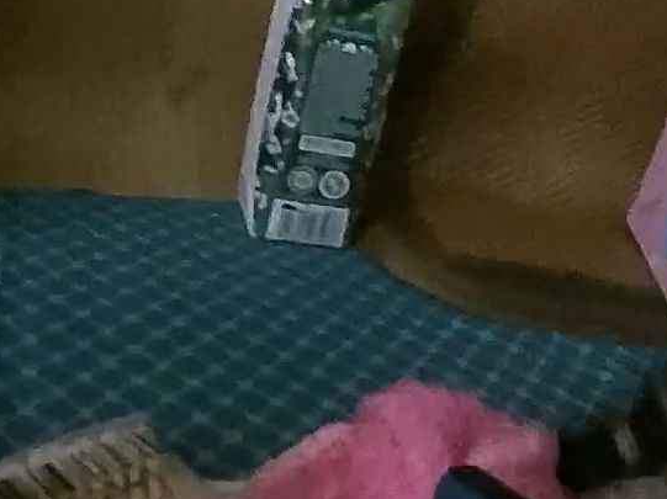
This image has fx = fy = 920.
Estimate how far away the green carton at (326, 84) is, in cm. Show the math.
Physical size ≈ 5.1 cm
Edges: (260, 68), (388, 99)
Size in the image = sqrt((388 - 260)^2 + (99 - 68)^2) = 132 px
Depth = focal length * physical size / size in the image = 920 * 5.1 / 132 = 35.5 cm
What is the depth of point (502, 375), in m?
0.300
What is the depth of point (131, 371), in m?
0.266
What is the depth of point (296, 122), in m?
0.349
